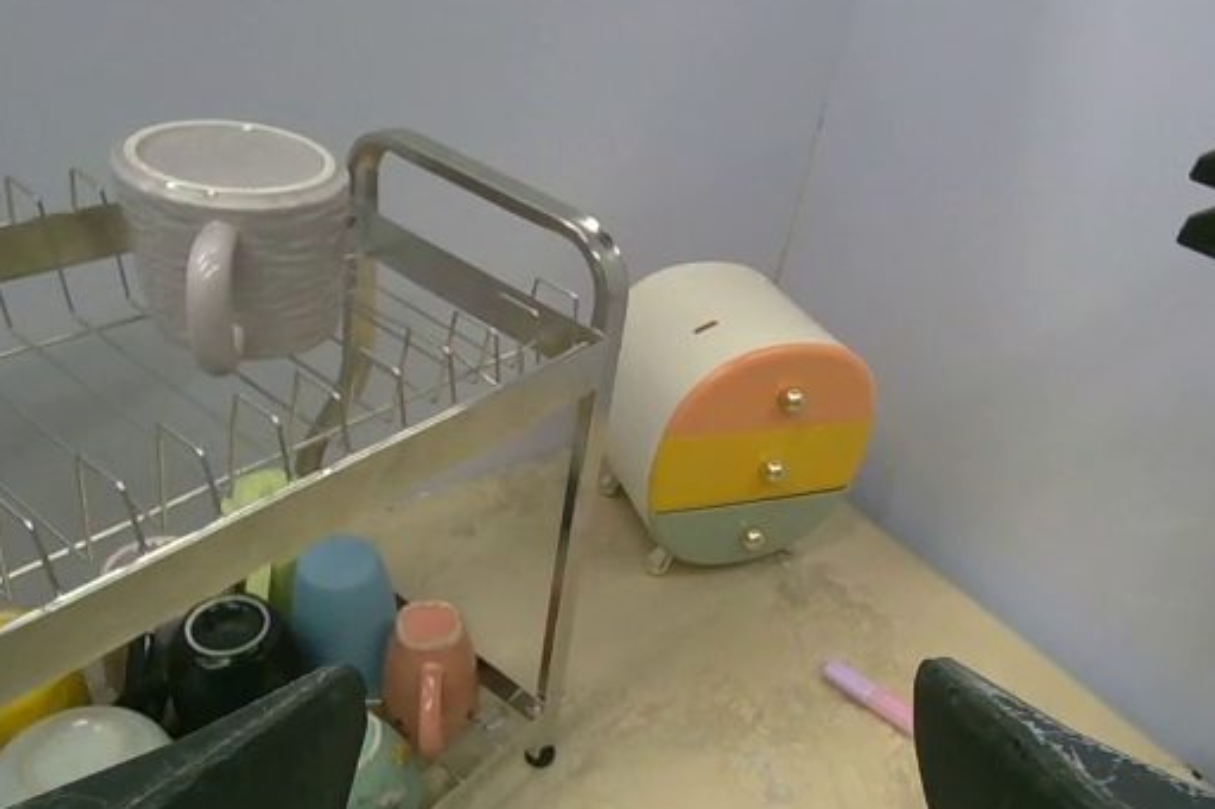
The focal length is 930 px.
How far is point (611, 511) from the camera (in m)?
0.962
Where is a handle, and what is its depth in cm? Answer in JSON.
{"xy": [214, 338], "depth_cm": 40.4}
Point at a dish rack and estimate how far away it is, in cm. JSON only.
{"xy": [77, 440], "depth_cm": 66.1}
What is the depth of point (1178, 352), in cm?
79.2
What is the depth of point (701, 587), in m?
0.899
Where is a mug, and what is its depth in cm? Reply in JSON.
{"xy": [236, 207], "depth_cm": 39.9}
